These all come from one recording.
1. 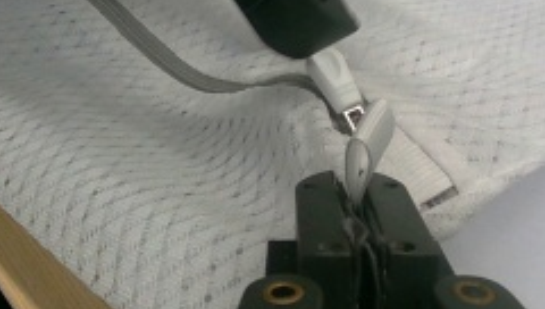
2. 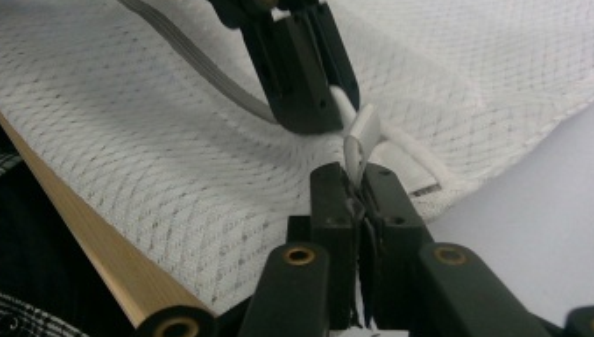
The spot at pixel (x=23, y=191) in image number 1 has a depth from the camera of 17.2 cm.
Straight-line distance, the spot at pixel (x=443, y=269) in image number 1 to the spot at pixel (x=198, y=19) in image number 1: 17.9 cm.
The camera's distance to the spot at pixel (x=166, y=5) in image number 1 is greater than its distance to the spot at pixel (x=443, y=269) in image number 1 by 15.7 cm.
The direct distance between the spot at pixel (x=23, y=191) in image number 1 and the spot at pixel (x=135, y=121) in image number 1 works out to 4.6 cm.
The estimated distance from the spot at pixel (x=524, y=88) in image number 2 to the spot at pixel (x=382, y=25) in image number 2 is 8.8 cm.
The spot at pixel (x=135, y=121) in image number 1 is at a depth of 19.4 cm.
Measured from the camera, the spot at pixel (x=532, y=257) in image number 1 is 16.5 cm away.
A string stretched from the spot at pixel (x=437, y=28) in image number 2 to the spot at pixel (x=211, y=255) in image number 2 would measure 19.4 cm.
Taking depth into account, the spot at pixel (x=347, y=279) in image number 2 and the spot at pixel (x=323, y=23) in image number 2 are 8.6 cm apart.
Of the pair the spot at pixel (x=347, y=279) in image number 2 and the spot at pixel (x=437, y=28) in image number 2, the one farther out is the spot at pixel (x=437, y=28) in image number 2.
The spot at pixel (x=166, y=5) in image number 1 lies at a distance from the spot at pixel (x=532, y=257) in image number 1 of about 18.5 cm.
